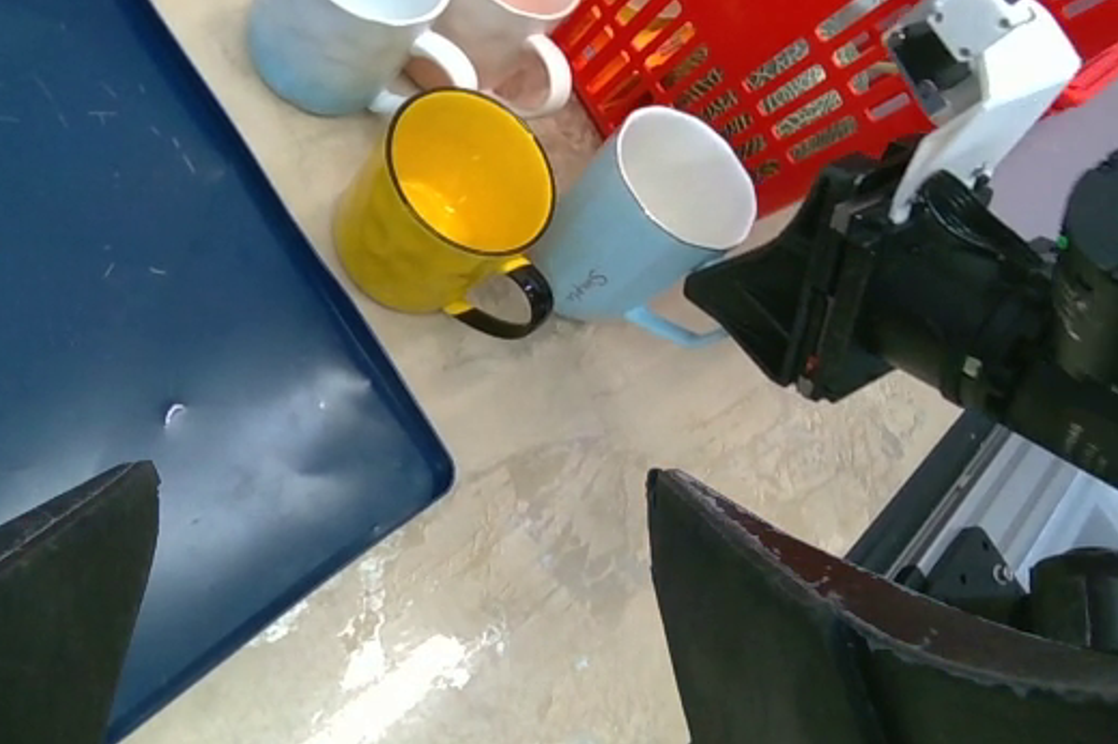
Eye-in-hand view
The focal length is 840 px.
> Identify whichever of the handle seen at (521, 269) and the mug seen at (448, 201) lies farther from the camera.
The mug
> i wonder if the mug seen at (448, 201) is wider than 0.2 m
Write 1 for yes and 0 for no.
0
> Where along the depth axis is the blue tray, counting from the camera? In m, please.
0.367 m
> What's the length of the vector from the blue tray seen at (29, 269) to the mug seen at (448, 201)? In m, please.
0.211 m
